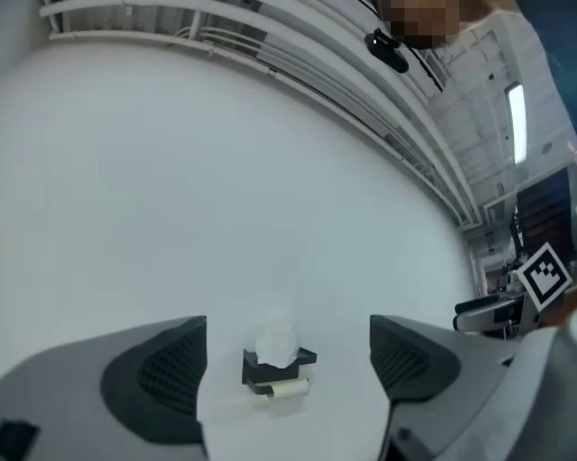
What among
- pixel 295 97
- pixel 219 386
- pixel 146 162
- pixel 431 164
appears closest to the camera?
pixel 219 386

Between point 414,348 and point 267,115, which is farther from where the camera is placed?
point 267,115

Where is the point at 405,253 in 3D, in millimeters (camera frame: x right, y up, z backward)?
(718, -142, -934)

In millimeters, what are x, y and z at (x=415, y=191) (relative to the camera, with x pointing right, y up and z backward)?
(1274, 404, -1480)

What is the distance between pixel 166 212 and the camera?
1.324 ft

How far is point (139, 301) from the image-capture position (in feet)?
1.000

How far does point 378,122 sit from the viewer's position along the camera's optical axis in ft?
3.821

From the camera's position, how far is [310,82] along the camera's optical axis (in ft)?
3.142

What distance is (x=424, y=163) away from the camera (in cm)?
145.4

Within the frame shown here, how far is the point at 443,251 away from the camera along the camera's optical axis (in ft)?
4.731

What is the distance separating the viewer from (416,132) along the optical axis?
1070mm

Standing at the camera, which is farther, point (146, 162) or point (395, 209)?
point (395, 209)

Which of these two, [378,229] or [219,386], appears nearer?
[219,386]

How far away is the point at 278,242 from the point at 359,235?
41.8 centimetres

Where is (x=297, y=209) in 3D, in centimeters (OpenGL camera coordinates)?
(3.3, 7.8, -62.8)

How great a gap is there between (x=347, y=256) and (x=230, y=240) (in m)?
0.460

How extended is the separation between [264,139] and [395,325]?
0.766 m

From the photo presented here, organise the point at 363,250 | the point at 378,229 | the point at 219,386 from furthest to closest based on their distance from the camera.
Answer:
the point at 378,229 → the point at 363,250 → the point at 219,386

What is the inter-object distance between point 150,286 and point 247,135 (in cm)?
62.9

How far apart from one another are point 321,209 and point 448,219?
2664 mm

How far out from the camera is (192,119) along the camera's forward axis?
54.3 centimetres

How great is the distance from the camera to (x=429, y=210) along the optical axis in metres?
1.540

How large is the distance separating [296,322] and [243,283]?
0.196 m
